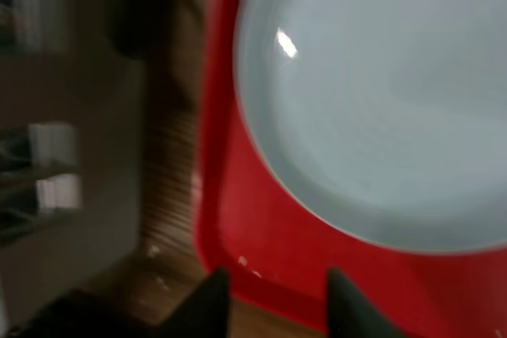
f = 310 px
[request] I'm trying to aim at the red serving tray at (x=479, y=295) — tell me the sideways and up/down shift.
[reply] 12.1 cm to the right and 7.3 cm down.
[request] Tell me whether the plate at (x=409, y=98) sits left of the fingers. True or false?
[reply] False.
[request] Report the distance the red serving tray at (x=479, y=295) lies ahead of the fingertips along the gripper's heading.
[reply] 6.2 cm.
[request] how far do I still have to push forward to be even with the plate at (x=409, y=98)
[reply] 9.1 cm.
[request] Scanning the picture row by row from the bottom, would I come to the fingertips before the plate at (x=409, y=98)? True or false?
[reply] True.
